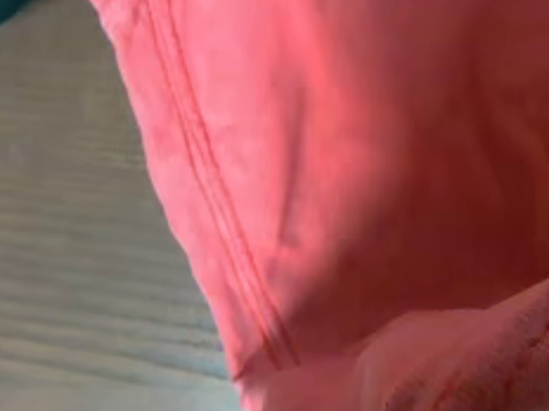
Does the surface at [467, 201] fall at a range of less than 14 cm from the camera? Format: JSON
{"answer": false}
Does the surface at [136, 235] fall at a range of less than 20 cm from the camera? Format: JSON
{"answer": false}
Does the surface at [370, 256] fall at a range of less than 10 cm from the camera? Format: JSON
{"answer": false}
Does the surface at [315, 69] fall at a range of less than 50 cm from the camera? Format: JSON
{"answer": true}
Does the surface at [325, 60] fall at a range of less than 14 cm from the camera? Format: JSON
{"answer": false}
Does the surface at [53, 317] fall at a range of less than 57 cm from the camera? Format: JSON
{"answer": true}
